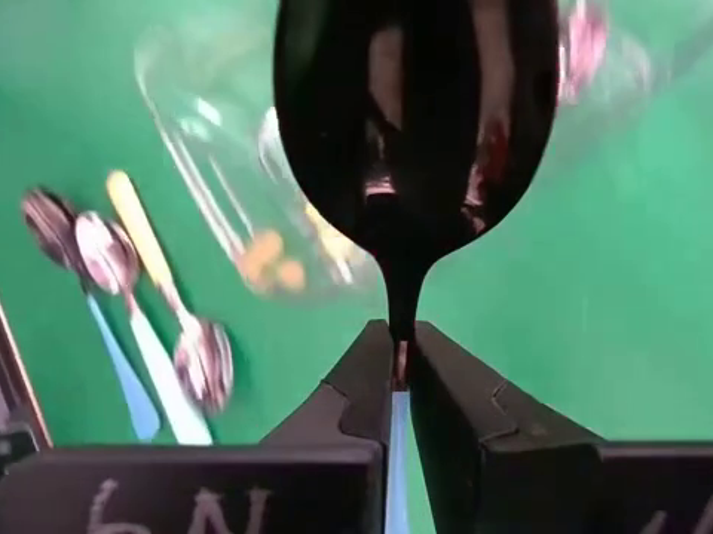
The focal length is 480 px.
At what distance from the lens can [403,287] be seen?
100mm

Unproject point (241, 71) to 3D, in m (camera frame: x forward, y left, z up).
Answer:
(0.351, 0.084, 0.142)

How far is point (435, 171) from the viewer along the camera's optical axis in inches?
3.66

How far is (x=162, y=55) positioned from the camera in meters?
0.37

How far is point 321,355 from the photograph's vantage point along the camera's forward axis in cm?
30.0

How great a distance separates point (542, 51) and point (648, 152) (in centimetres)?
22.9

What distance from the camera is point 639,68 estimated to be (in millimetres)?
278

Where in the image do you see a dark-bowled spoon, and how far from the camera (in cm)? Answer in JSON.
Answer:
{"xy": [413, 134], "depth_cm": 9.1}

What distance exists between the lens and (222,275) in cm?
32.8

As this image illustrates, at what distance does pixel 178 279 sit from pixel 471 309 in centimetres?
19.8

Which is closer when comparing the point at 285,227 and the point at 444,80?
the point at 444,80

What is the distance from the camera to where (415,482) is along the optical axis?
0.897 ft

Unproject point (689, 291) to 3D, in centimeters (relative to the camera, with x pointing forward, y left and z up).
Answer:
(25.3, -17.8, -1.3)

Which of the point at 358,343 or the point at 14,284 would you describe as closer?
the point at 358,343

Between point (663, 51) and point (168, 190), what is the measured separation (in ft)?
1.09

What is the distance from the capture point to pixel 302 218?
319 millimetres

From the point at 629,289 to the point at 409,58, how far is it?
9.04 inches

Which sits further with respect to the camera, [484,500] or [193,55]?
[193,55]
